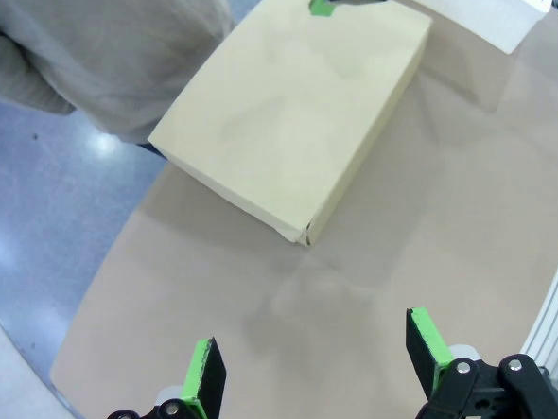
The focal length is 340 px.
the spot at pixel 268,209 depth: 349 millimeters
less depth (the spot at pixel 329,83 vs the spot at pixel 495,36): the spot at pixel 329,83
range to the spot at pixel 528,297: 398 millimeters
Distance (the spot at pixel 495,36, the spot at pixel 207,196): 562 millimeters
